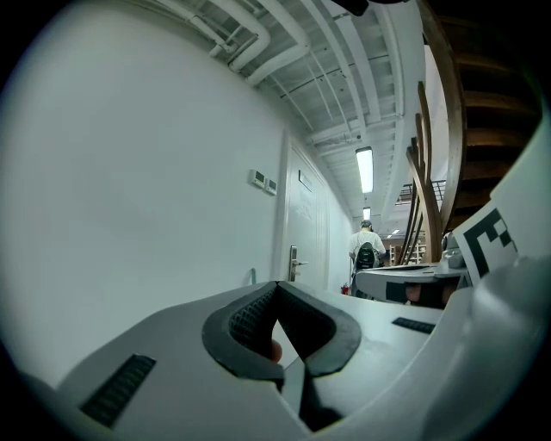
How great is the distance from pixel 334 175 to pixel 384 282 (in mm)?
2800

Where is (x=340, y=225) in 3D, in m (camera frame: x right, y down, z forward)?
(1.408, 0.110, 2.648)

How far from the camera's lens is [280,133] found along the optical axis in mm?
987

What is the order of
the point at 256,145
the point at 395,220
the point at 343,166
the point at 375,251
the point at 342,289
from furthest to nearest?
the point at 395,220
the point at 342,289
the point at 343,166
the point at 375,251
the point at 256,145

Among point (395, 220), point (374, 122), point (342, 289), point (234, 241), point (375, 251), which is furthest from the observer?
point (395, 220)

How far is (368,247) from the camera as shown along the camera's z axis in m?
1.66

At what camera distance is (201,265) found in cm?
45.0

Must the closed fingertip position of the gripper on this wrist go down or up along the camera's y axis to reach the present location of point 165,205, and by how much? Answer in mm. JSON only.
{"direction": "up", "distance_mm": 104}

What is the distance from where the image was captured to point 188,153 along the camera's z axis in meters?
0.43

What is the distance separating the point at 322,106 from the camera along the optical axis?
1.16 metres

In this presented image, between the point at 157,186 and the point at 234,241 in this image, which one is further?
the point at 234,241

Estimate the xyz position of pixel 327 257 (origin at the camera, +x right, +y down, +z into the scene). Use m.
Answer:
(0.720, 0.524, 1.693)

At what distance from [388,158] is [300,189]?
208.7 centimetres

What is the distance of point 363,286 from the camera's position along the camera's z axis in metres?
0.15

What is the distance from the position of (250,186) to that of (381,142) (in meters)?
2.25

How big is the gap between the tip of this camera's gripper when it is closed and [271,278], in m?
0.73

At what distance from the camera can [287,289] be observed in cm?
9.0

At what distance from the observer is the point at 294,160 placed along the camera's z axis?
116.4 cm

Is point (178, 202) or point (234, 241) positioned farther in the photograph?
point (234, 241)

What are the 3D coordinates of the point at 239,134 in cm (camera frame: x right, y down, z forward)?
(-20.0, -47.9, 63.9)

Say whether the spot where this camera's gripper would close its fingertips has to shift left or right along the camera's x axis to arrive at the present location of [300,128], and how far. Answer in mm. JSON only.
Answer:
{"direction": "right", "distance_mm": 284}

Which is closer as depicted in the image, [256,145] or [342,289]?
[256,145]

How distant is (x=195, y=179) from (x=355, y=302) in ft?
1.87

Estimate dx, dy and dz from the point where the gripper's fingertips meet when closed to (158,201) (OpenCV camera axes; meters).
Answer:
(-0.395, -0.114, 0.235)

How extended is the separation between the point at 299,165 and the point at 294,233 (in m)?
0.68

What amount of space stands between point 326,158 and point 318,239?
1.49 meters

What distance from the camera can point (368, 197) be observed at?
317.9cm
